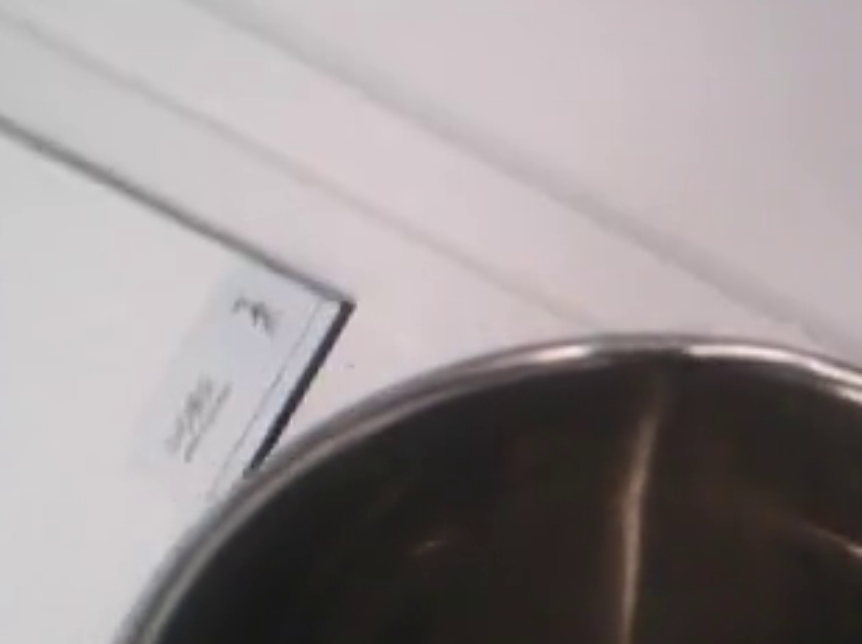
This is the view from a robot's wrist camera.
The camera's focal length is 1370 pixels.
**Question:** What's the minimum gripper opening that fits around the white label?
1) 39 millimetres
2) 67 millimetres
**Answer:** 2)

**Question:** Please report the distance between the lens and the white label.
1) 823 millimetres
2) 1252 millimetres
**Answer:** 1)

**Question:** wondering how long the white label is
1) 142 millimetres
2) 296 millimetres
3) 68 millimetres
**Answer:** 1)

